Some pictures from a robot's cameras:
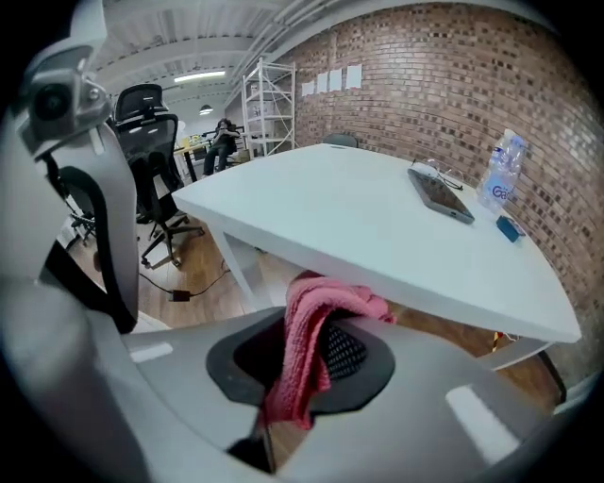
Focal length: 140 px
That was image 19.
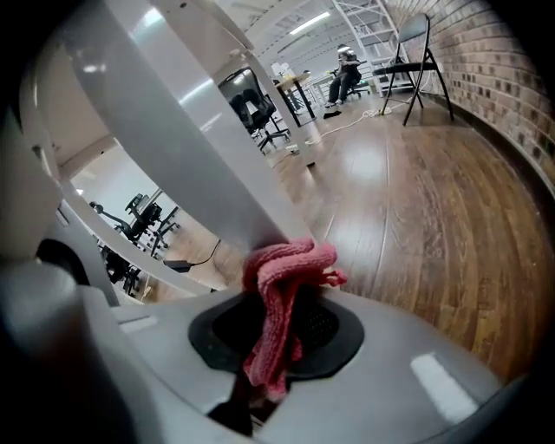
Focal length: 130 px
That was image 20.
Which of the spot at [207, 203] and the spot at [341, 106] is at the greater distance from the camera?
the spot at [341, 106]
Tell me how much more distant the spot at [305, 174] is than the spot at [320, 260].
approximately 0.65m
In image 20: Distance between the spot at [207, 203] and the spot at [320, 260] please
approximately 0.08m
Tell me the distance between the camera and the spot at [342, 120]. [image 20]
approximately 1.13m
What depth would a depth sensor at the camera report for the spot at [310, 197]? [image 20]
approximately 0.57m
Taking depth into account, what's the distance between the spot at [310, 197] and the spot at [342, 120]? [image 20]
approximately 1.22m
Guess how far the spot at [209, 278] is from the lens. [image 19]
approximately 0.83m
